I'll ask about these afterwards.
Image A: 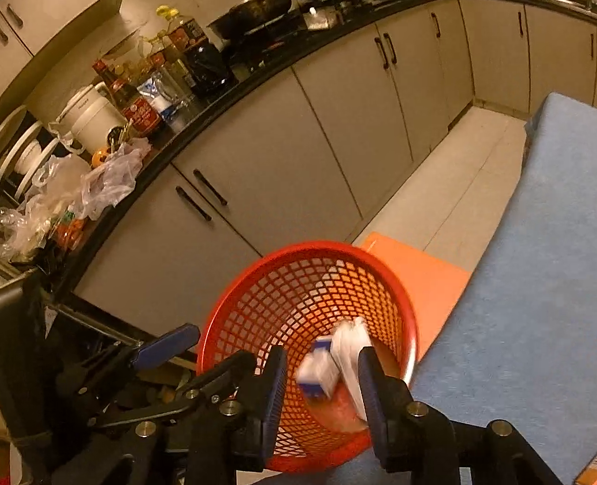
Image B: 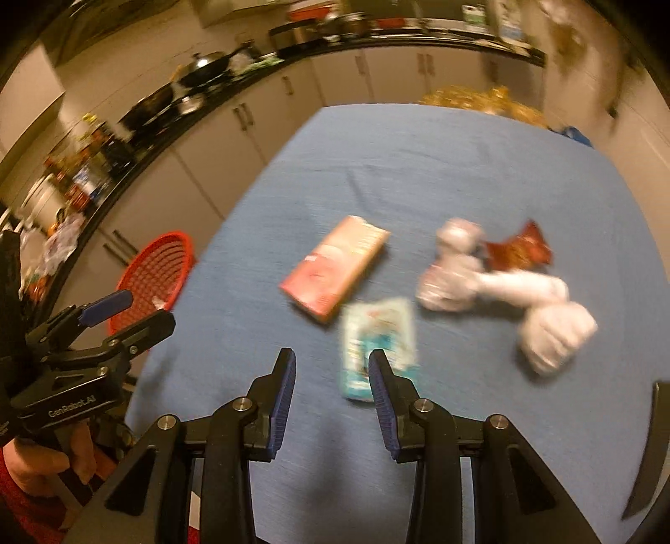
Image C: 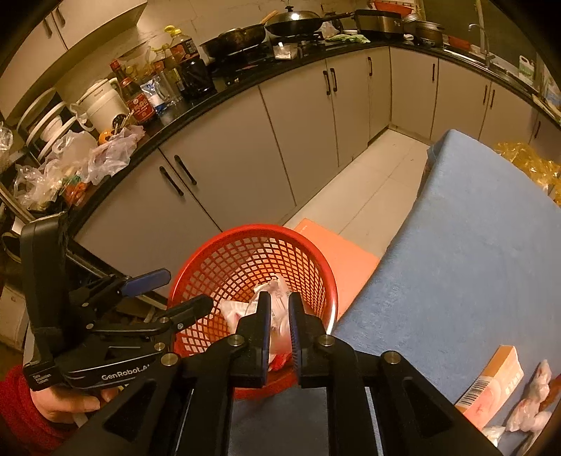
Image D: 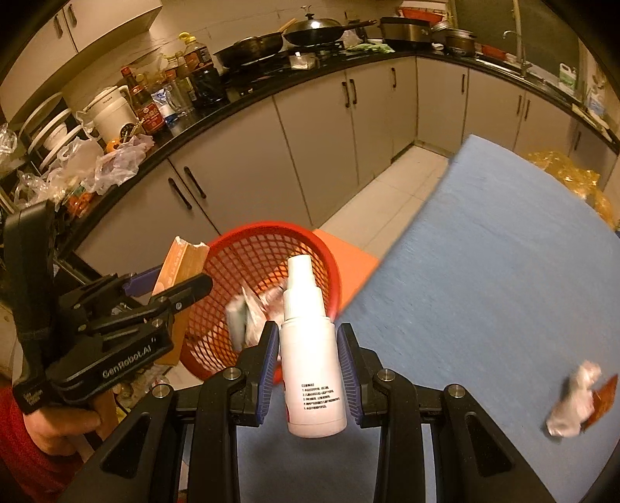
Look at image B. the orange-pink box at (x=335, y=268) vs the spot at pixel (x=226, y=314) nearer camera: the orange-pink box at (x=335, y=268)
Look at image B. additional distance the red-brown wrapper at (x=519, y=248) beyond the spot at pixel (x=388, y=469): 3.1 centimetres
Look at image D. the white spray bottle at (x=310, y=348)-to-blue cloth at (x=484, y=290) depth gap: 9.0 centimetres
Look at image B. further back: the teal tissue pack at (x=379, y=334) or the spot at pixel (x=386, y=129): the spot at pixel (x=386, y=129)
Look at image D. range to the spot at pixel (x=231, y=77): 79.0 centimetres
